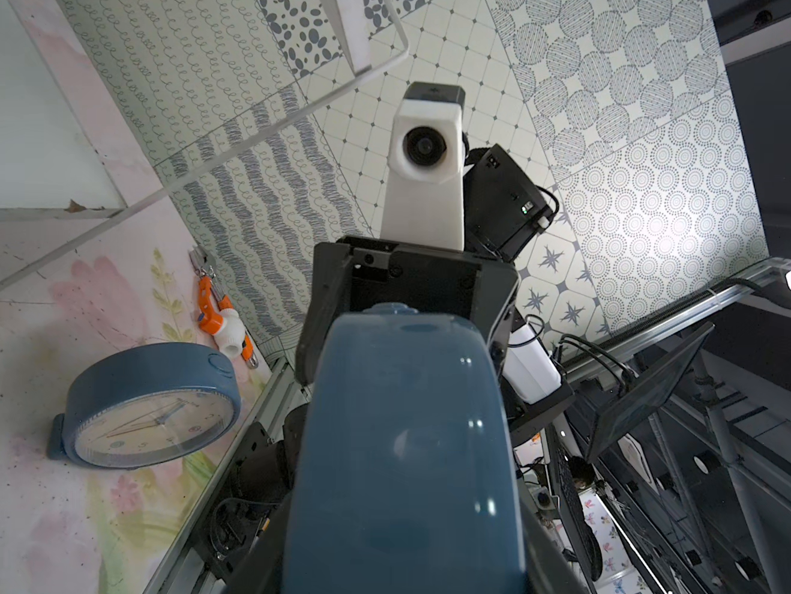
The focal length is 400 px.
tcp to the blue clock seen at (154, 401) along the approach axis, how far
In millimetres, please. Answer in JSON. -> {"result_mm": 168}
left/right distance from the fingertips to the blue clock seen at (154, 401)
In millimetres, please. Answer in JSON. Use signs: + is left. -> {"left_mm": 182}
